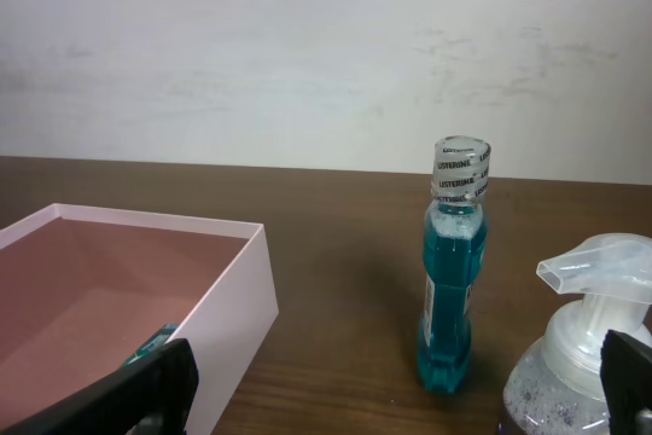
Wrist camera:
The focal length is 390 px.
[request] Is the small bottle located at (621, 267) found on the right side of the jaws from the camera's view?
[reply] yes
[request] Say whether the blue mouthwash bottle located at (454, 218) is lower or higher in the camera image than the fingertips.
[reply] higher
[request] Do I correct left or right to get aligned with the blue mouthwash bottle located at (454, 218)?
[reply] right
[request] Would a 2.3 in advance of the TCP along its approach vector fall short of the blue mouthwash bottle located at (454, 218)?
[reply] yes
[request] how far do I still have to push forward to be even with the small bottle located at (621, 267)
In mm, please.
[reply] about 47 mm
